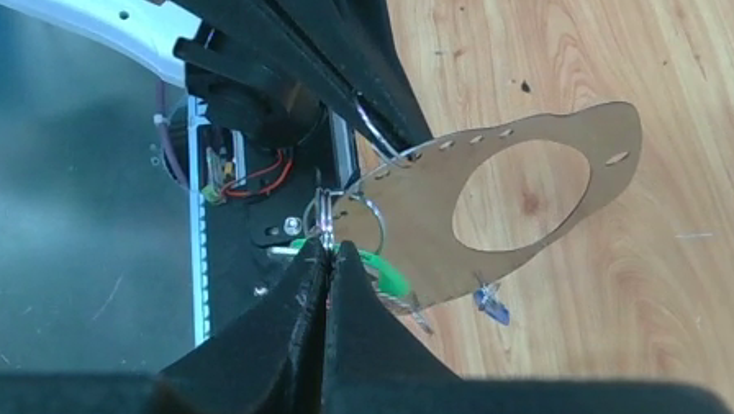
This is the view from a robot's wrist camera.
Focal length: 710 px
**Check: the surface at (x=267, y=79) nearer than 100 centimetres to camera?**
Yes

**Camera distance of the surface at (x=58, y=172)? Reply in plain English.**
About 58.1 centimetres.

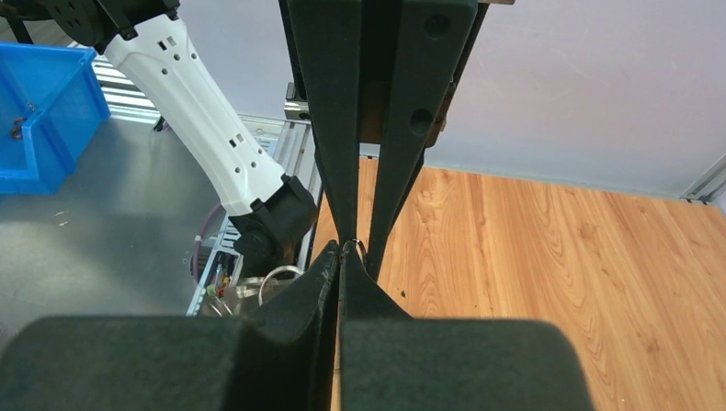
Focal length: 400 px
**Check: the surface at (x=82, y=205) nearer than 70 centimetres to camera?**
Yes

**Camera distance of the surface at (x=373, y=15)? Reply in plain English.**
About 12.4 centimetres.

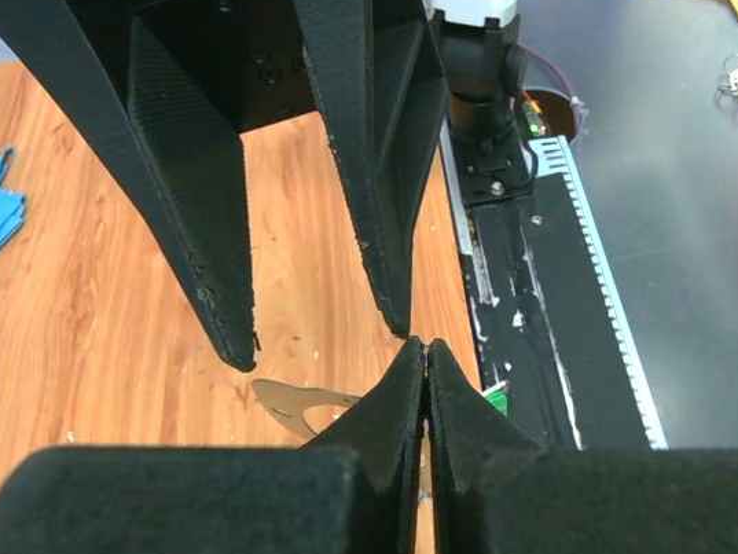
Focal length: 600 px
**Check: the surface at (x=213, y=300) nearer than 8 centimetres to camera?**
No

**Camera distance of the surface at (x=615, y=304)? Reply in plain English.**
About 50.1 centimetres.

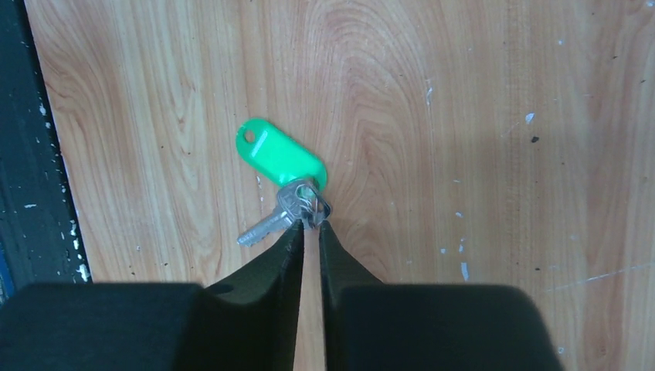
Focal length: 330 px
**Check: the surface at (x=614, y=76) nearer than 19 centimetres to camera?**
Yes

**Camera distance of the surface at (x=210, y=243)? Reply in plain English.**
About 17.5 centimetres.

